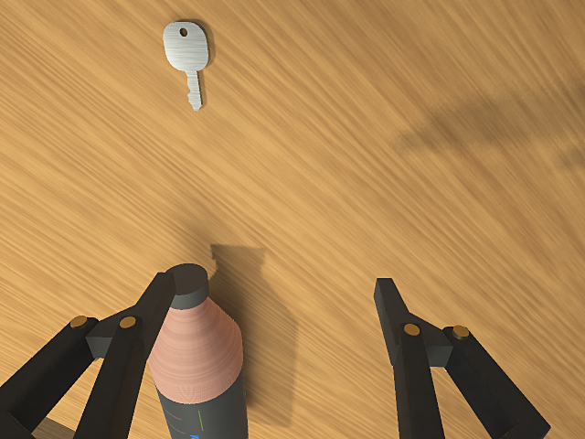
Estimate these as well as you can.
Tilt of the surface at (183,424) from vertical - 84°
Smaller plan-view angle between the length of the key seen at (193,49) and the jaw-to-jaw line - 89°
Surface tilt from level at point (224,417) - 47°
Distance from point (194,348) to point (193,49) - 7.2 inches
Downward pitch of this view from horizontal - 56°
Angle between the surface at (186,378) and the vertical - 62°
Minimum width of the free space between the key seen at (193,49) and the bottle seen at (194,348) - 4.0 inches
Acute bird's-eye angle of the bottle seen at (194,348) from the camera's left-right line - 88°
